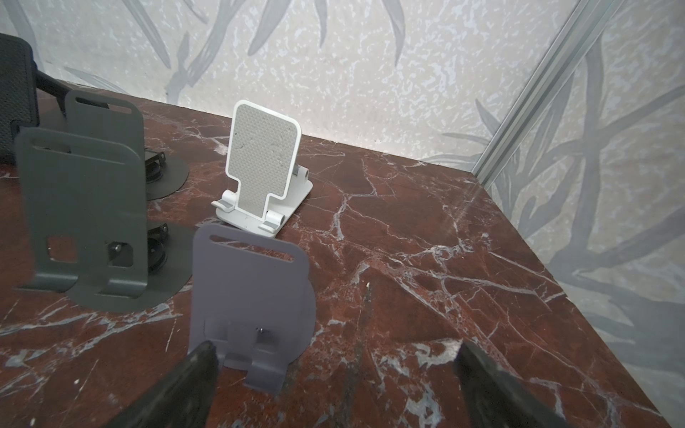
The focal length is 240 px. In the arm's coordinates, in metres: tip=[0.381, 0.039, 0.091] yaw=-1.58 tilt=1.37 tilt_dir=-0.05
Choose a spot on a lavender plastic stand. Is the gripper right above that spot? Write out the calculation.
Lavender plastic stand: pixel (252, 293)
Spot straight below the gripper: (301, 420)
Offset right in the image ~ -0.039 m
Offset up in the image ~ 0.036 m
Image right, in the arm's axes = (cos(yaw), sin(yaw)) = (cos(-1.58), sin(-1.58)) = (-0.009, -1.000)
Image up, in the arm's axes = (-sin(yaw), cos(yaw)) = (1.000, -0.009)
Move = offset right * image right + offset up * image up = -0.039 * (-0.009, -1.000) + 0.036 * (1.000, -0.009) = (0.036, 0.039) m
Target = tip + move = (0.381, 0.039) + (0.036, 0.039) = (0.417, 0.078) m
Length of the move = sqrt(0.036**2 + 0.039**2) = 0.053 m
Lined up (within 0.02 m)? 0.053 >= 0.02, so no
